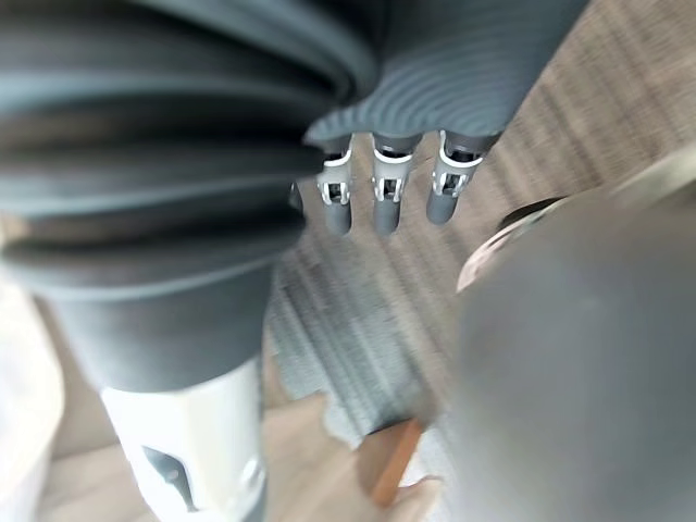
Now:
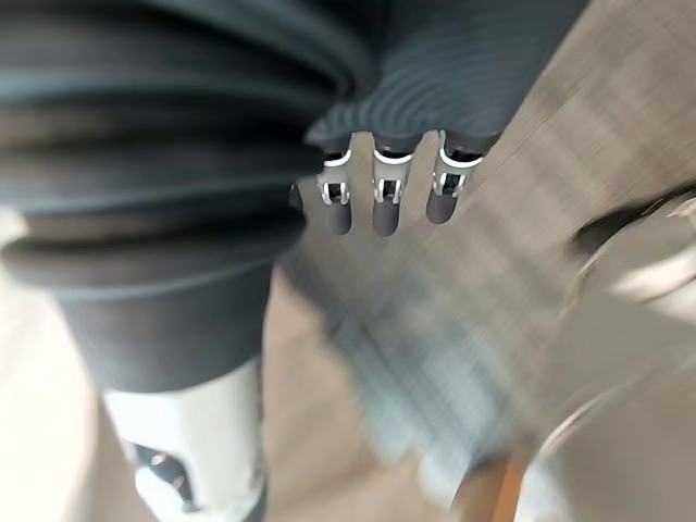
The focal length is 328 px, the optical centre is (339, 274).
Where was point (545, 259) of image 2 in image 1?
[480, 235]
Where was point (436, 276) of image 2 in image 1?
[379, 238]
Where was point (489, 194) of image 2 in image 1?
hidden
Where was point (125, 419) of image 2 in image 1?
on the gripper
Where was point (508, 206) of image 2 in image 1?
hidden
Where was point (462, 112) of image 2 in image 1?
on the gripper
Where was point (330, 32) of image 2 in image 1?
on the gripper
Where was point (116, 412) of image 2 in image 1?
on the gripper
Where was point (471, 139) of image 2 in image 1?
on the gripper
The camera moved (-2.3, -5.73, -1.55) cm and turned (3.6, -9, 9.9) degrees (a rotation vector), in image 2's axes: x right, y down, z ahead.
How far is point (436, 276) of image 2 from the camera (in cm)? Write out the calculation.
Same point in image 1: (379, 238)
Lens distortion: small
With the camera's turn undone = (379, 238) rotated by (-3.6, 9, -9.9) degrees = (427, 247)
Shift in y = 247 - 276 = -29 px
Pixels from centre = 247 - 274 = -27 px
Depth = (focal length · move down - pixels from centre · move ahead) / shift = (328 · (-5.73) - (-27) · (-1.55)) / (-29) = (-1879.44 - 41.85) / (-29) = -1921.29 / (-29) = 66.3 cm
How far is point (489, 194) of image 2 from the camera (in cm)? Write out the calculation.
Same point in image 1: hidden, so can't triangulate
Depth ≈ 58.8 cm
